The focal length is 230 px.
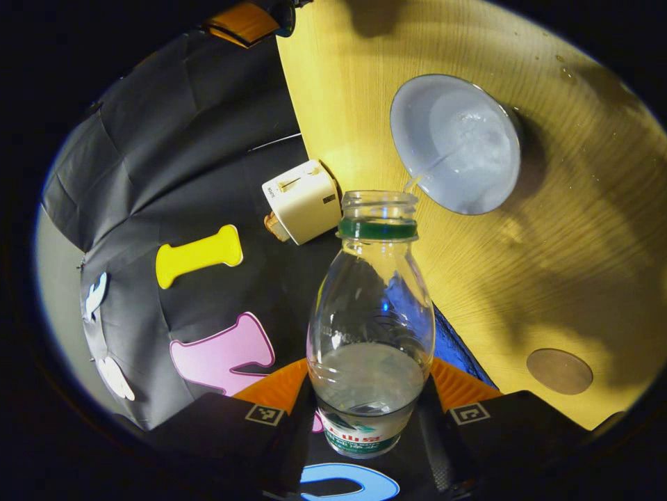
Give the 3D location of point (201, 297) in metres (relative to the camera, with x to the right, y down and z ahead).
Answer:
(-0.367, 0.138, 0.522)

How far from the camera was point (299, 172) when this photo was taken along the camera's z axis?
52.0cm

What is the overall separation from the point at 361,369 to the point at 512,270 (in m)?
0.166

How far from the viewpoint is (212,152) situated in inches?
31.60

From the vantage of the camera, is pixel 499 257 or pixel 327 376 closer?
pixel 327 376

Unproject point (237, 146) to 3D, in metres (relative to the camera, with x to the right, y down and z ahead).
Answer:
(-0.452, -0.517, 0.838)

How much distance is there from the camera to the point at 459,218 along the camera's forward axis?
0.641 feet

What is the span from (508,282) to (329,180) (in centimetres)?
42.9

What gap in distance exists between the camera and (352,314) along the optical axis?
0.086 m

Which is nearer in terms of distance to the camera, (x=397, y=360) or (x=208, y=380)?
(x=397, y=360)

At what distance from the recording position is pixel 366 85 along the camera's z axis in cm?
18.9

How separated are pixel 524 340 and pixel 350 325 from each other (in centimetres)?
22.9

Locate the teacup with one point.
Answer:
(456, 142)

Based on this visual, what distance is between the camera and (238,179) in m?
0.819

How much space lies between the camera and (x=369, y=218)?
8.8 centimetres

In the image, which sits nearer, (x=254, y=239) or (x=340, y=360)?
(x=340, y=360)

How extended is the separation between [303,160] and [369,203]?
836 millimetres

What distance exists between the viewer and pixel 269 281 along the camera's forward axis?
21.93 inches

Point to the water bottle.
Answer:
[372,327]
